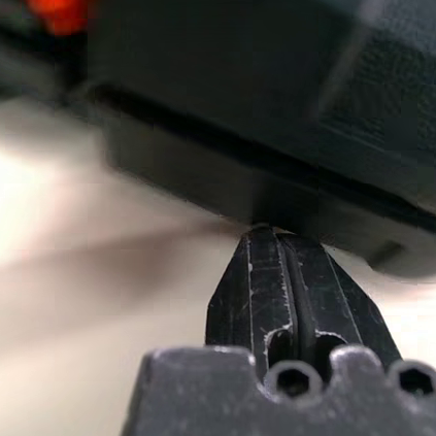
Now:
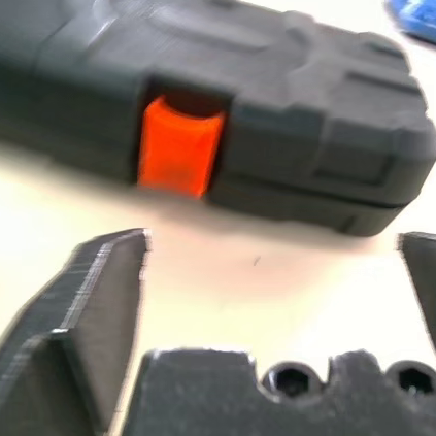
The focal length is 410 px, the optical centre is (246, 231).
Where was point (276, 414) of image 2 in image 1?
on the gripper
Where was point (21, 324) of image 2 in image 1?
on the gripper
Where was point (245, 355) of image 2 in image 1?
on the gripper
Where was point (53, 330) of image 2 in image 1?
moved
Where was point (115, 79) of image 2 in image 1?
out of view
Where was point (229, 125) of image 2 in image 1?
out of view
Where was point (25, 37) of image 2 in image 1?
out of view
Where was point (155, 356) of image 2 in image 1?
on the gripper
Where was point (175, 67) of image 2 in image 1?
out of view
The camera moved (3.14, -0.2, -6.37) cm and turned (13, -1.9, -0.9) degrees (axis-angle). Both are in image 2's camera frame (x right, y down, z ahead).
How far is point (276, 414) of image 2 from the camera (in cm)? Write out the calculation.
Same point in image 1: it moves with the camera, so can't triangulate
Depth ≈ 4.6 cm
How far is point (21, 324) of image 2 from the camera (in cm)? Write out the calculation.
Same point in image 1: it moves with the camera, so can't triangulate
Depth ≈ 6.2 cm
